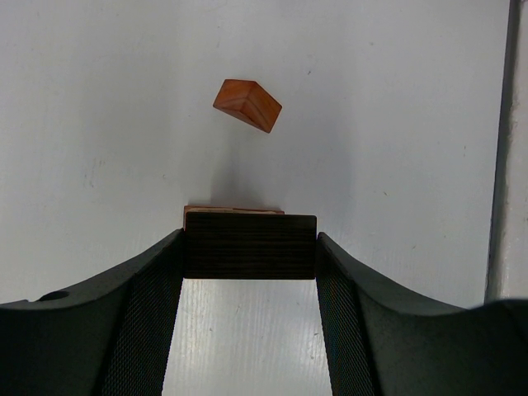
Camera depth of the small reddish-brown block at 242,99 relative to the dark brown rectangular wooden block at 228,245: farther.
In image terms, the vertical direction the small reddish-brown block at 242,99 must move to reach the dark brown rectangular wooden block at 228,245 is down.
